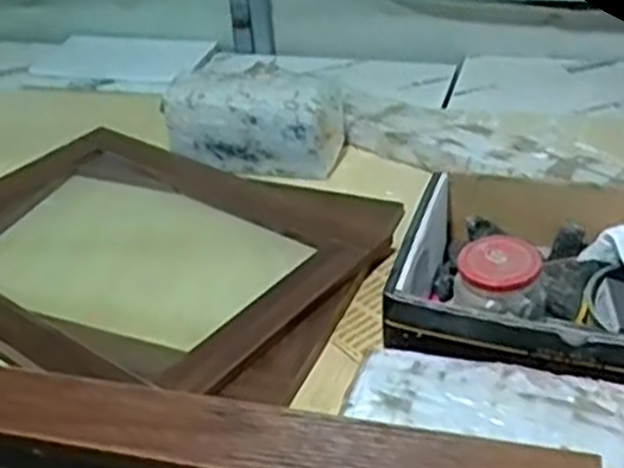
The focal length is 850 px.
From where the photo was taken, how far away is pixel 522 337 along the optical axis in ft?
2.166

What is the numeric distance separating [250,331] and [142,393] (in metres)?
0.326

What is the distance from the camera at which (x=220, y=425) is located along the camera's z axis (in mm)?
426

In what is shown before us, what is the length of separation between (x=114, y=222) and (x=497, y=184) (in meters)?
0.462

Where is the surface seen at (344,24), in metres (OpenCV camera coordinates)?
(0.053, -0.346, 1.398)

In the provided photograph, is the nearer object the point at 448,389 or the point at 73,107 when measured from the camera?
the point at 448,389

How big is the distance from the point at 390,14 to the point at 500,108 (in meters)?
0.299

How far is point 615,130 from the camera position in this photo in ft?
3.722

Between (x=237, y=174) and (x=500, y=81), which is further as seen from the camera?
(x=500, y=81)

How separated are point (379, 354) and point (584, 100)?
2.190 feet

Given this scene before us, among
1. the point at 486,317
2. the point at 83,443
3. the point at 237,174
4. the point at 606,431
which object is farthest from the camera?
the point at 237,174

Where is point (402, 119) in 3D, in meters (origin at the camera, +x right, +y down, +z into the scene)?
(0.114, -0.145, 1.072)

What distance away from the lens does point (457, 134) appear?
1.029m

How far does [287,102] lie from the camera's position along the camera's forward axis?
100.4cm

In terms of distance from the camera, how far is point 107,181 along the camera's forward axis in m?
1.055

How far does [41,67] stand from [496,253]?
0.995 metres

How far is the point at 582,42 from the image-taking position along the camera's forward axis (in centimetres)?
133.4

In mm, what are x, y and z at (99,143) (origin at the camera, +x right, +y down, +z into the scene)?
(-274, -117, 1082)

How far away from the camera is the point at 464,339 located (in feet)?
2.259

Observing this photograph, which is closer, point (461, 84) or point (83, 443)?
point (83, 443)

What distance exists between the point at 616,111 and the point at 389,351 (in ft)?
2.137

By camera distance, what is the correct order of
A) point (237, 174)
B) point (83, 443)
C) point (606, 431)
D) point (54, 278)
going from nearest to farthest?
1. point (83, 443)
2. point (606, 431)
3. point (54, 278)
4. point (237, 174)

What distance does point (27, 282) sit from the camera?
945mm
